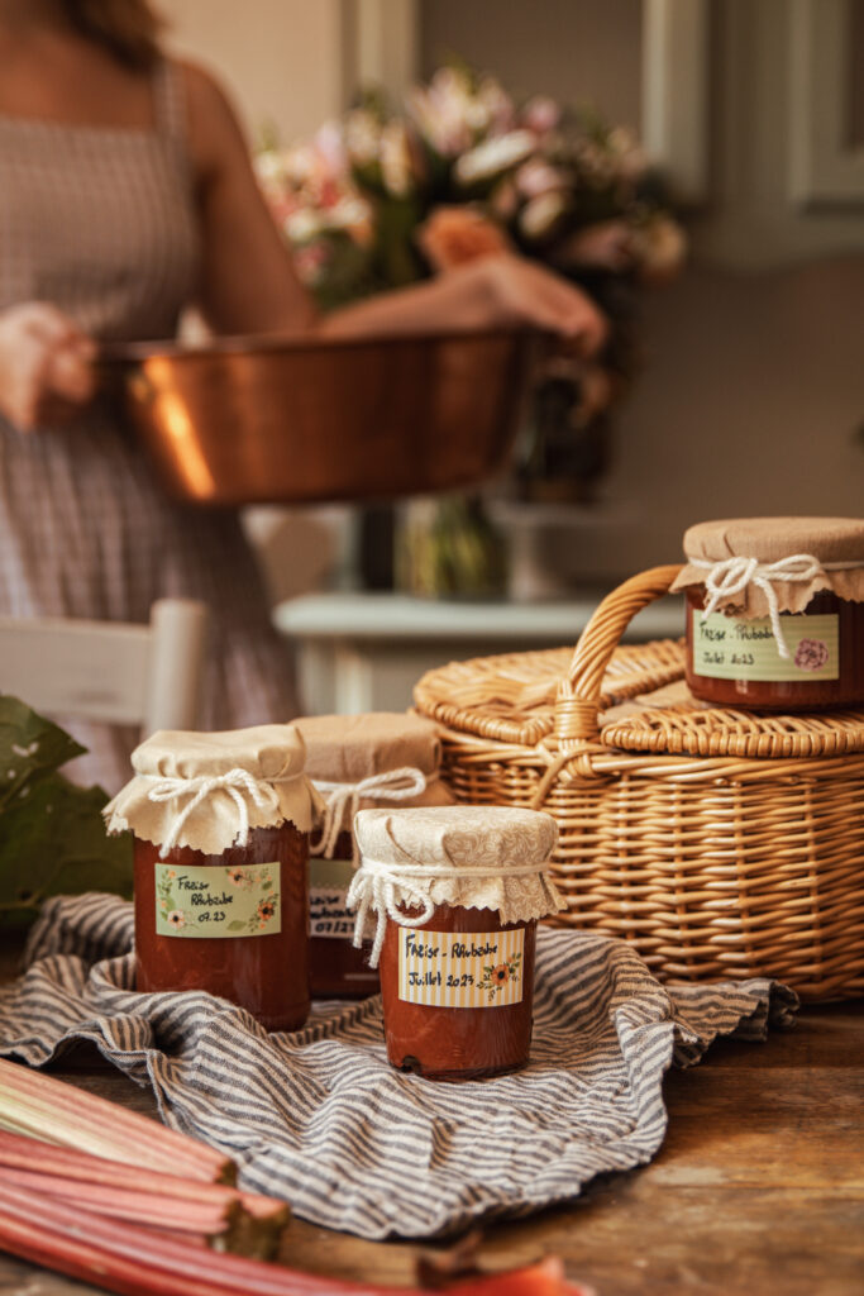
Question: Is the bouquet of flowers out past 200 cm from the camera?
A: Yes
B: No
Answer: A: Yes

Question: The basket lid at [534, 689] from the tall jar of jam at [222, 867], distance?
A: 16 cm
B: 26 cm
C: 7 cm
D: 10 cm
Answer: B: 26 cm

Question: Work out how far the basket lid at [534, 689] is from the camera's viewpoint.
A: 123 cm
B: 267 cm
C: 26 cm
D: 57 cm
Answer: A: 123 cm

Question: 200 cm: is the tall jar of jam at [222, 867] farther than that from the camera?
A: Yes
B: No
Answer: B: No

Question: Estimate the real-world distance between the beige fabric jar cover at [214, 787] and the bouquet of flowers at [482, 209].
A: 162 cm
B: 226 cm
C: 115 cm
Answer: A: 162 cm

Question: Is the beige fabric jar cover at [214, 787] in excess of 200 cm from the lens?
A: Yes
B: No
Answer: B: No

